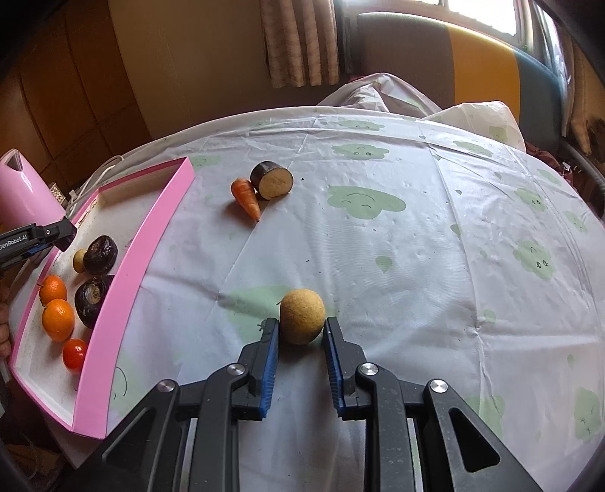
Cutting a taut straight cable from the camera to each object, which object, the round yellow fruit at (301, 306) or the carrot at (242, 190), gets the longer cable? the carrot
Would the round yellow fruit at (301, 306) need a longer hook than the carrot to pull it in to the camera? no
